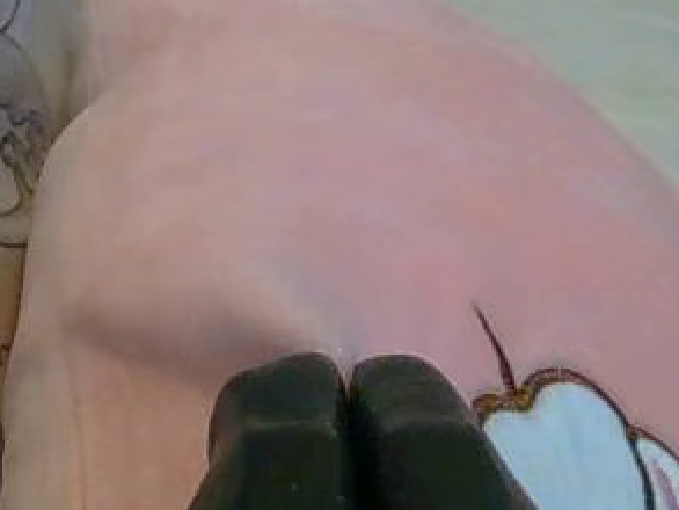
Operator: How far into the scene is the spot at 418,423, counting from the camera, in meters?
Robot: 0.079 meters.
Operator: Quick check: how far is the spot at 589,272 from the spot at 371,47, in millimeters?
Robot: 106 millimeters.
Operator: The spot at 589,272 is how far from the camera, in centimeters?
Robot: 17.8 centimeters.
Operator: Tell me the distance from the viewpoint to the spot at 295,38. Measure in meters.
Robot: 0.263 meters.
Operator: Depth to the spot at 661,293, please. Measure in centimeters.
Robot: 19.0 centimeters.
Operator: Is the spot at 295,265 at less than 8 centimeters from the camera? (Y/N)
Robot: N.
